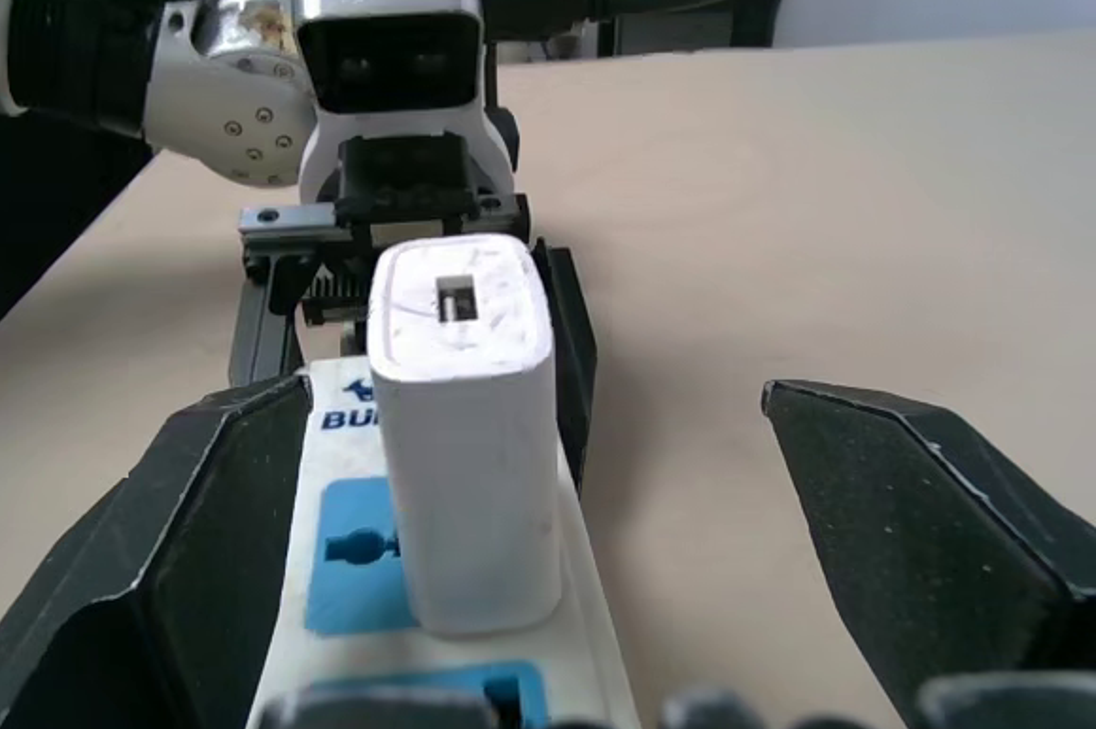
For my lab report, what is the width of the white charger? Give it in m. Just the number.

0.024

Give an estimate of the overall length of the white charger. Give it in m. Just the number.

0.063

